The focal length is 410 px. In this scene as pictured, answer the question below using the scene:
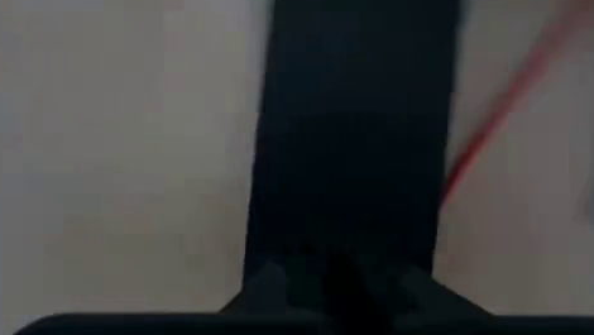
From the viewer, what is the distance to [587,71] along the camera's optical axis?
0.337 ft

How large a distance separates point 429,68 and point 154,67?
0.067m

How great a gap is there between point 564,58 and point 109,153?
11.7 centimetres

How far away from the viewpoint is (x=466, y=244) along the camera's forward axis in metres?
0.108

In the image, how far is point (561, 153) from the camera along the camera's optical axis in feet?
0.344

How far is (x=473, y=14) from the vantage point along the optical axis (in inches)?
3.97

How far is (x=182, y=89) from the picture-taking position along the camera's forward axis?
102 mm

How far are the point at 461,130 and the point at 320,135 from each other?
0.118 feet

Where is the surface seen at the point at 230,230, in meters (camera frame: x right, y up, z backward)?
(-0.017, -0.016, -0.107)

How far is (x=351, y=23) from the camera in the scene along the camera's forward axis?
0.098 meters

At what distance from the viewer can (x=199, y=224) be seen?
0.349 feet

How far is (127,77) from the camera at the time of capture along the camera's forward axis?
10.2 centimetres

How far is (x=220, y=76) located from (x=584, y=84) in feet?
0.299

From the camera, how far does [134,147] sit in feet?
0.340

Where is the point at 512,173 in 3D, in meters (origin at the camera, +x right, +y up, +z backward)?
(0.055, -0.002, -0.105)

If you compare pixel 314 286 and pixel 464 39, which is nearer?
pixel 314 286

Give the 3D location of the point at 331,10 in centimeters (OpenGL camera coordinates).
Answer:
(0.8, 3.8, -9.8)

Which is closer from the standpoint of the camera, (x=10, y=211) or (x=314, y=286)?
(x=314, y=286)

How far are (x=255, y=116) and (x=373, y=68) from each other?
3.1 centimetres

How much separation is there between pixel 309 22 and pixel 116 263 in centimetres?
7.9
